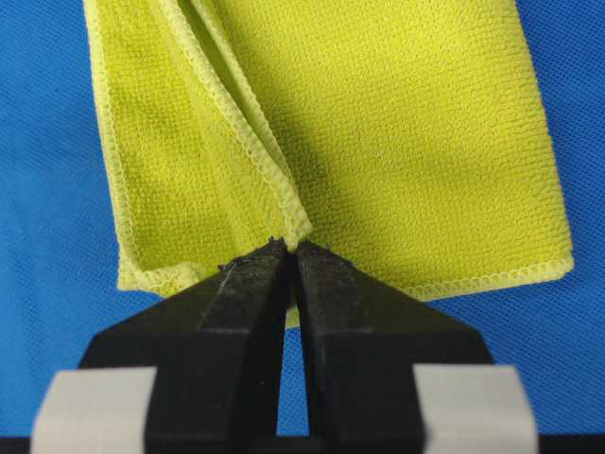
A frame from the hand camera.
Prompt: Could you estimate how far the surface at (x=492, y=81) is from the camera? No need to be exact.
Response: Its depth is about 18 cm.

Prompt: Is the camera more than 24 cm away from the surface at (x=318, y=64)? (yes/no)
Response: no

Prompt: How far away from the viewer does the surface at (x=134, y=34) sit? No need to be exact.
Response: About 18 cm.

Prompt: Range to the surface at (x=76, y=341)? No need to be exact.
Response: The depth is 21 cm.

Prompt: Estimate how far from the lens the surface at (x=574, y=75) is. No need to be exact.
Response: 20 cm, roughly.

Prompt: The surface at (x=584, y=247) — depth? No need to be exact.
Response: It's 19 cm away.

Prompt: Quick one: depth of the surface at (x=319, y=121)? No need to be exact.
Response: It's 18 cm away.

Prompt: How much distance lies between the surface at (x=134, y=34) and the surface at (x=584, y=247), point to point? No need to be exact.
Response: The distance is about 15 cm.

